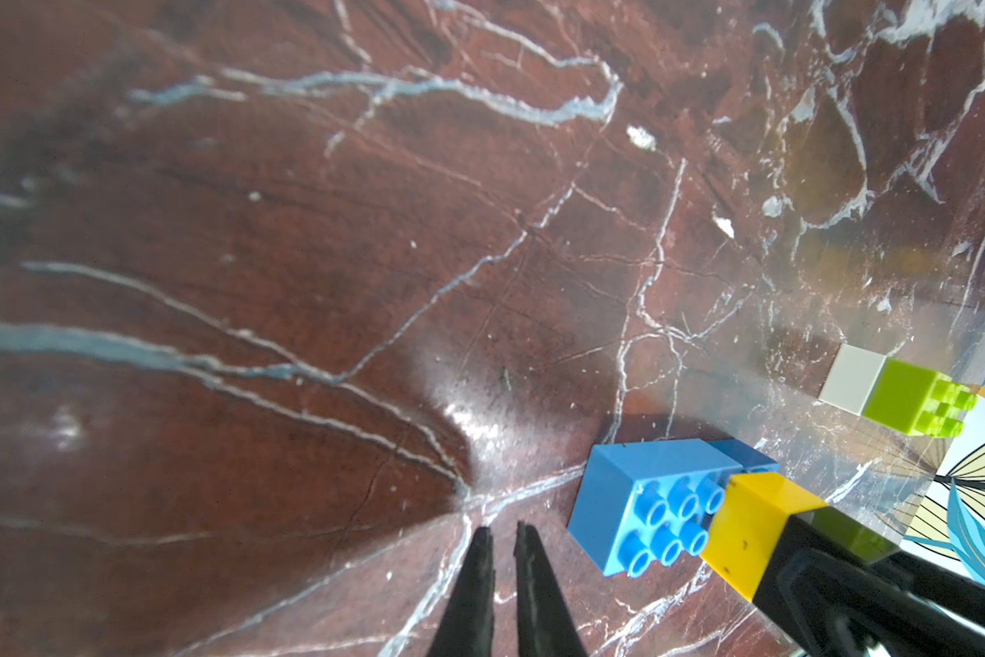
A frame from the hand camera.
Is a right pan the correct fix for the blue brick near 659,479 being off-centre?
yes

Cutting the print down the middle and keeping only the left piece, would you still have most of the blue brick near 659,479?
no

